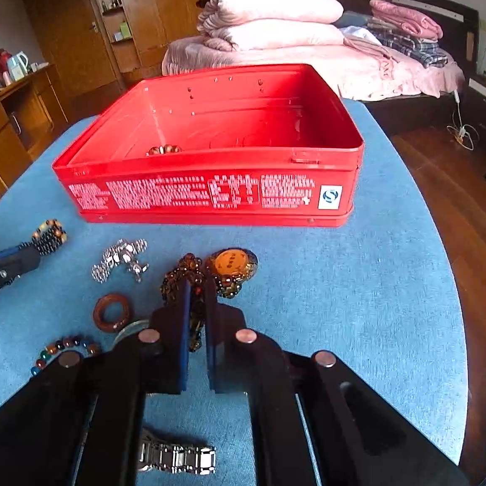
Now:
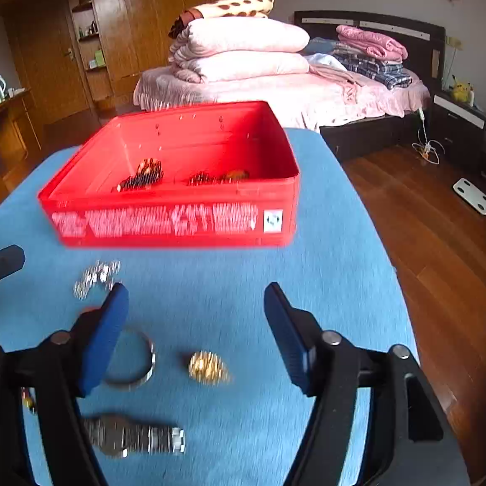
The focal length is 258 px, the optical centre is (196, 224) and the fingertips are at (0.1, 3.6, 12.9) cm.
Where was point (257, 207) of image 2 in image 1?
[313, 179]
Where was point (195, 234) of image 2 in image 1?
[237, 208]
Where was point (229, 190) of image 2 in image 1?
[282, 158]
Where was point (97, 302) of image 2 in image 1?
[119, 286]
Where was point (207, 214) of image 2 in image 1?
[253, 186]
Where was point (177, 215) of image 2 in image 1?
[216, 186]
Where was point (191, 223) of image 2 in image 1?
[233, 196]
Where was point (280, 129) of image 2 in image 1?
[331, 93]
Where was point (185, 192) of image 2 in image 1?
[227, 160]
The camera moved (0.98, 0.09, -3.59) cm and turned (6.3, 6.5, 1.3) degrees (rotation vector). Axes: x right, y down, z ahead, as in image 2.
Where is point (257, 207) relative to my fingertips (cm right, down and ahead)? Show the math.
Match in image 1: (313, 179)
Lens distortion: too large to triangulate
Depth by eye ≈ 19.6 cm
Right of the camera = (x − centre x) × depth / focal length = (257 − 196) × 19.6 / 258 = 4.6 cm
Down from the camera = (y − centre y) × depth / focal length = (207 − 224) × 19.6 / 258 = -1.3 cm
From the fingertips = (right, down, depth) − fingertips = (4.6, -1.3, 19.6) − (0.1, 3.6, 12.9) = (4.5, -4.9, 6.7) cm
Would the fingertips close on that exact spot? no
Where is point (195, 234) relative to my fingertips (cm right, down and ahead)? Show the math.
Match in image 1: (237, 208)
Lens distortion: too large to triangulate
Depth by eye ≈ 22.3 cm
Right of the camera = (x − centre x) × depth / focal length = (195 − 196) × 22.3 / 258 = -0.1 cm
Down from the camera = (y − centre y) × depth / focal length = (234 − 224) × 22.3 / 258 = 0.9 cm
From the fingertips = (right, down, depth) − fingertips = (-0.1, 0.9, 22.3) − (0.1, 3.6, 12.9) = (-0.2, -2.7, 9.4) cm
Would the fingertips close on that exact spot? no
